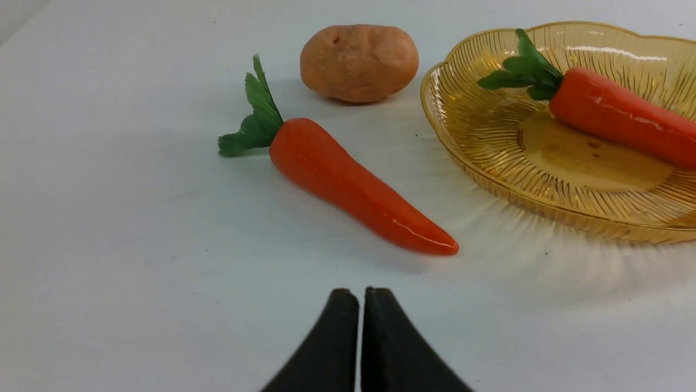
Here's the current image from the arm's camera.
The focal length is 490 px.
[request] How wide must the gripper open to fit around the potato seen at (359, 57)?
Options: 5.8 cm | 14.3 cm | 9.1 cm
[reply] 5.8 cm
[request] How long is the potato seen at (359, 57) please?
Options: 9.2 cm | 4.2 cm
[reply] 9.2 cm
[request] depth of the potato seen at (359, 57)
Options: 36.4 cm | 78.2 cm
[reply] 36.4 cm
